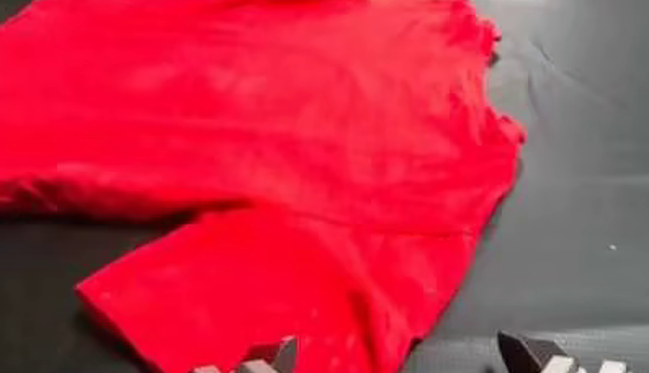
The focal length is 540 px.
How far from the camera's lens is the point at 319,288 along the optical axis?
0.26 meters

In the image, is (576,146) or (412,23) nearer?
(576,146)

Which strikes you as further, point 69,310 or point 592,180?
point 592,180

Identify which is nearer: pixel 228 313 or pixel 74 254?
pixel 228 313

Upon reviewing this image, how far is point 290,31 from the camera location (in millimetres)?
493

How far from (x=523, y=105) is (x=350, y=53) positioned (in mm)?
150

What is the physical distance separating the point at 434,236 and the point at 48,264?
8.07 inches

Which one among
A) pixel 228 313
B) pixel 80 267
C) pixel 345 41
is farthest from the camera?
pixel 345 41

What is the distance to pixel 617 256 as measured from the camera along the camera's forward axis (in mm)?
266

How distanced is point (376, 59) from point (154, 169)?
0.670 feet

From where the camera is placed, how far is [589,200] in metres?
0.30

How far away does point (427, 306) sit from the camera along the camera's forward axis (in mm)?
248

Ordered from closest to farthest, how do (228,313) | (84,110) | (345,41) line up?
(228,313), (84,110), (345,41)

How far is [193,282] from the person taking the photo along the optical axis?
265 mm

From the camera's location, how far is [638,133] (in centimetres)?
35.5

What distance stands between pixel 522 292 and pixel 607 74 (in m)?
0.26

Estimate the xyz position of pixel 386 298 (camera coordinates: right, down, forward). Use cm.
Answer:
(3.0, 5.3, 25.0)

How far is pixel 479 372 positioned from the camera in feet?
0.72

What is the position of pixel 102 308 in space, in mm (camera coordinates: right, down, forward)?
(-101, 56, 253)

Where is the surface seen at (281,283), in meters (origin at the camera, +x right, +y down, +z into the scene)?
(-0.020, 0.048, 0.263)

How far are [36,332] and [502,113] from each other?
31.6 cm

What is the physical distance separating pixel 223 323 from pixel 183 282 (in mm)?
33

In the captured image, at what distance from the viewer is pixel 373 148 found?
35.2 centimetres
